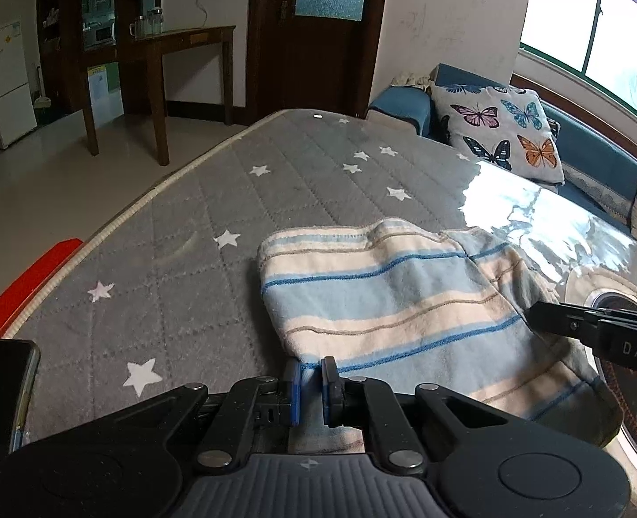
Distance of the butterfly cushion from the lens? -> Depth: 121.2 centimeters.
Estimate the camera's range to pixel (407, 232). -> 23.4 centimeters or so.
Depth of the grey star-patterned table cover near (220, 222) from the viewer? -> Estimated at 28.7 centimeters.
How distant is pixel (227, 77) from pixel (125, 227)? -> Somewhere around 224.4 centimeters.
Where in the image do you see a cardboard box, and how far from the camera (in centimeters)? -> I don't see any cardboard box in this image.
